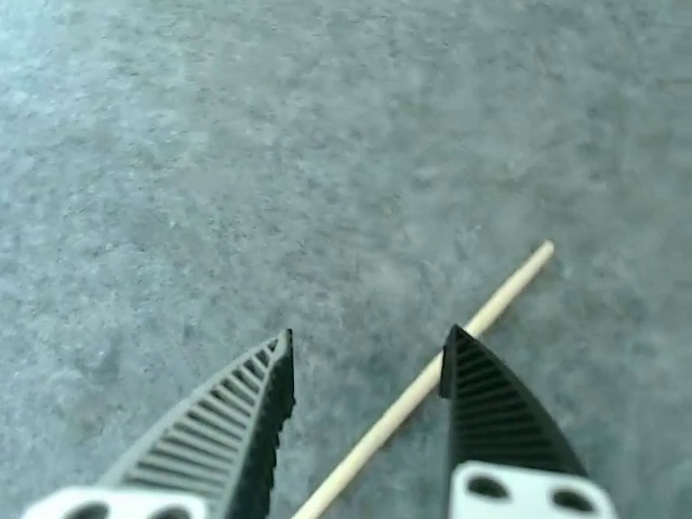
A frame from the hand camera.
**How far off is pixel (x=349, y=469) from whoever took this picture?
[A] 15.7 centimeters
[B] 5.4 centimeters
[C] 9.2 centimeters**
A

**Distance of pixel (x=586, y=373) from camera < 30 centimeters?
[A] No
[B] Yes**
B

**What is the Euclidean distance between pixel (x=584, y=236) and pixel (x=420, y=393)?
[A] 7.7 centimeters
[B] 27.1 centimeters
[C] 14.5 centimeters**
A

